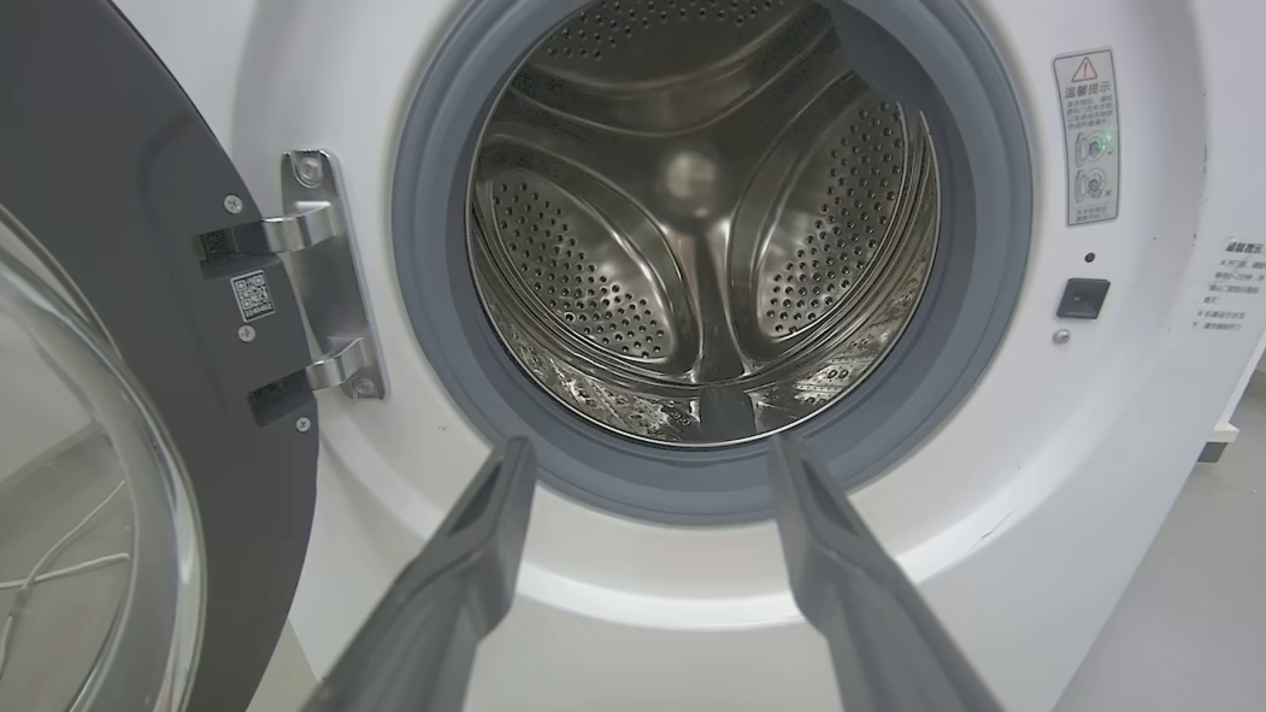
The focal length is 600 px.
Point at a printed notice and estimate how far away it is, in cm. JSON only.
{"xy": [1082, 70], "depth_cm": 26.3}
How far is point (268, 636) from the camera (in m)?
0.313
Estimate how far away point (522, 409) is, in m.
0.388
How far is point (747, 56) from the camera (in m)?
0.584
